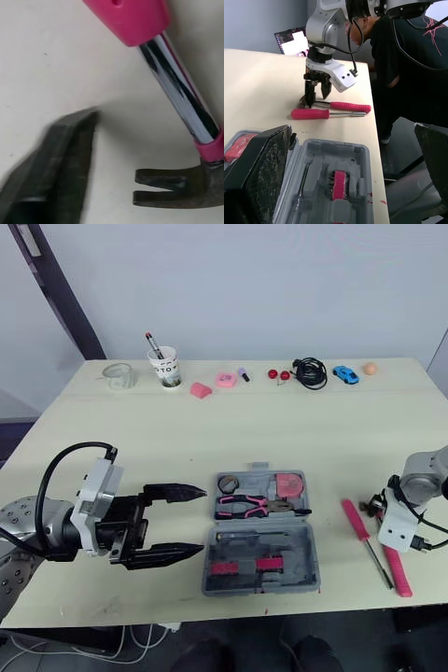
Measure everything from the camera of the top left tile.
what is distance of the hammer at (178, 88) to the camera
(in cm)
8.4 cm

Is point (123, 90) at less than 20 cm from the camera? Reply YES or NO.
YES

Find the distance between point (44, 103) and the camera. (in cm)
10.3 cm

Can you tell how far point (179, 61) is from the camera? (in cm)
8.5 cm

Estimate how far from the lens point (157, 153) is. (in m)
0.109 m

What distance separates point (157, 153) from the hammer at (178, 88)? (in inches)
1.4 in

